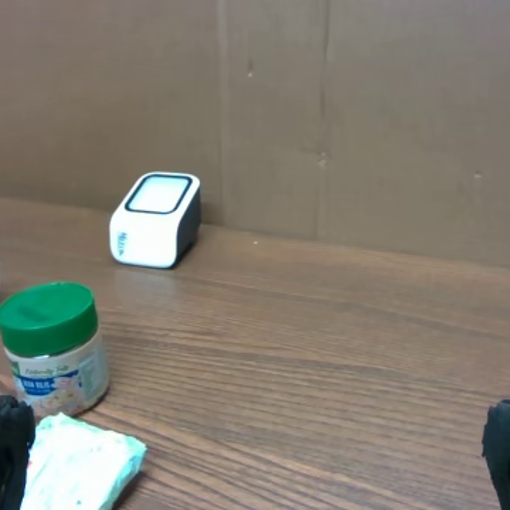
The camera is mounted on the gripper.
lateral move to align with the jar (mm): left by 155
camera depth of the jar (mm): 319
